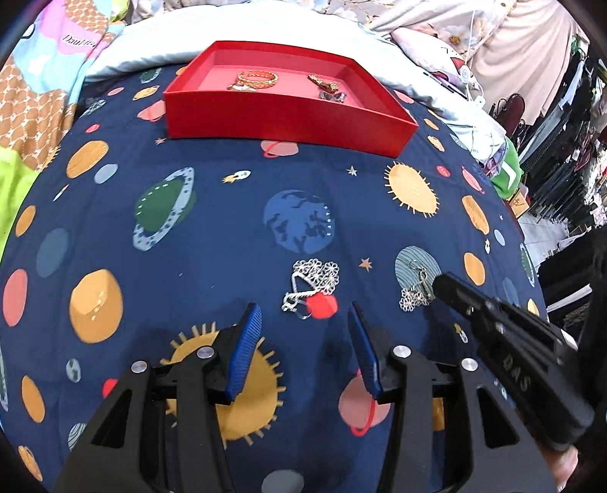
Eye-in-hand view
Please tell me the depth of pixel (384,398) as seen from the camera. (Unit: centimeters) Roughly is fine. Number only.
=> 6
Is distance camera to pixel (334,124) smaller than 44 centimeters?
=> Yes.
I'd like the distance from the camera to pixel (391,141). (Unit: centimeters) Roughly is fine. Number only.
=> 22
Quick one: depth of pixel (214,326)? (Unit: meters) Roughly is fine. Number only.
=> 0.12
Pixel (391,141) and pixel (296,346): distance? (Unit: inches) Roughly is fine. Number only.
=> 8
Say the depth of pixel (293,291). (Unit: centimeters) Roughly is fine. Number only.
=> 14
